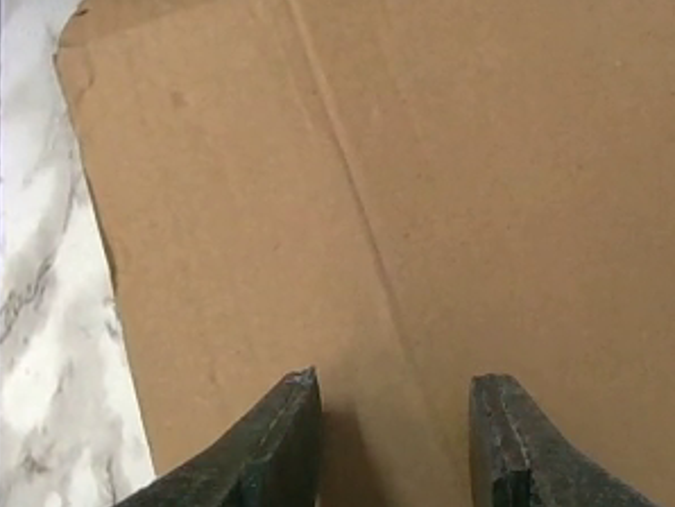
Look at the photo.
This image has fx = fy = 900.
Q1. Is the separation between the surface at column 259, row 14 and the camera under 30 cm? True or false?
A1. True.

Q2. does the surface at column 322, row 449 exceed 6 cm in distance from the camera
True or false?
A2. True.

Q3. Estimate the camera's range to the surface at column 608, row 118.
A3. The surface at column 608, row 118 sits about 18.3 cm away.

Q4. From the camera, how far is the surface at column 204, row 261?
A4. 17.3 cm, roughly.

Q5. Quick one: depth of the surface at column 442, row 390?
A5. The camera is 15.6 cm from the surface at column 442, row 390.

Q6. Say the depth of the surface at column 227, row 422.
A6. Maybe 15.9 cm.

